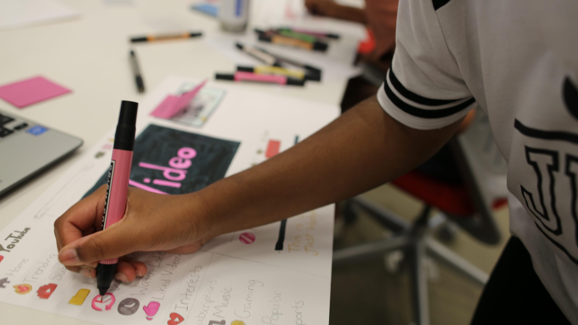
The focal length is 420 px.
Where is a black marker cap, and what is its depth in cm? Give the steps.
Location: (126, 126)
Opposite edges: (123, 150), (129, 101)
Span in the image = √((129 - 123)² + (150 - 101)²) = 49 px
Actual span ≈ 4.2 cm
Depth = focal length · actual span / span in the image = 420 · 4.2 / 49 = 36.0 cm
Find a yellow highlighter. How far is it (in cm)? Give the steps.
Location: (278, 71)
Opposite edges: (237, 66), (319, 77)
Span in the image = √((319 - 237)² + (77 - 66)²) = 83 px
Actual span ≈ 14.0 cm
Depth = focal length · actual span / span in the image = 420 · 14.0 / 83 = 70.8 cm
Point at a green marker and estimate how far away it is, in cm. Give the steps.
Location: (297, 35)
Opposite edges: (277, 30), (317, 40)
Span in the image = √((317 - 277)² + (40 - 30)²) = 41 px
Actual span ≈ 8.1 cm
Depth = focal length · actual span / span in the image = 420 · 8.1 / 41 = 83.0 cm
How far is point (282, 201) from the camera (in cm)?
43.2
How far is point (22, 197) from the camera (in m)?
0.428
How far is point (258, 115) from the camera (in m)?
0.597
